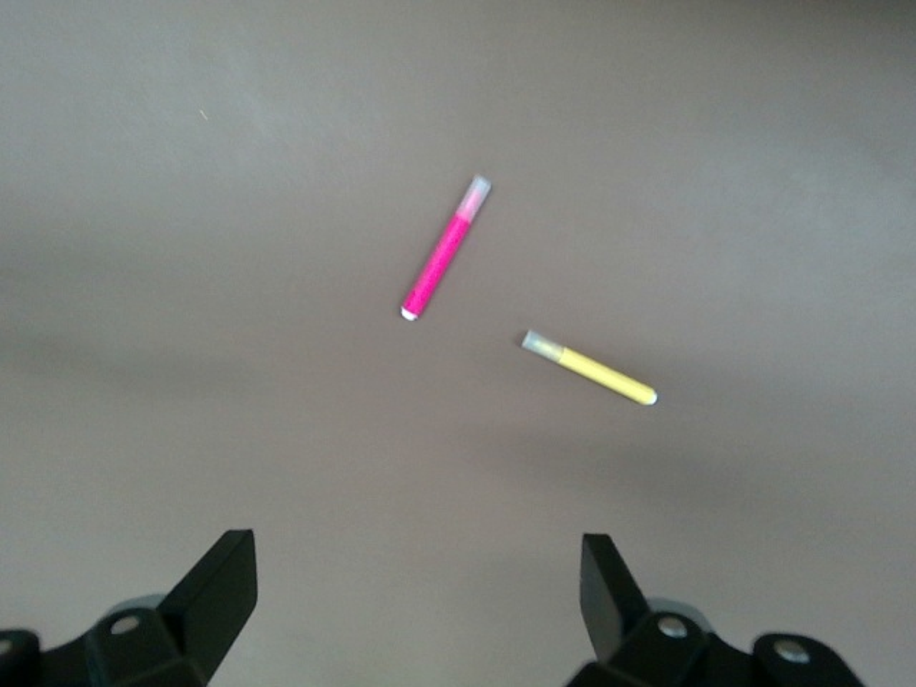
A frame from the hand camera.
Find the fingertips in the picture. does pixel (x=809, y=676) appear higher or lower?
Lower.

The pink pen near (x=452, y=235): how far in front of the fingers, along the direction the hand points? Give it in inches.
12.4 in.

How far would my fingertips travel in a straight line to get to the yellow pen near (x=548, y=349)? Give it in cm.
34.2 cm.

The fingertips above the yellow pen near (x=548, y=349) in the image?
No.

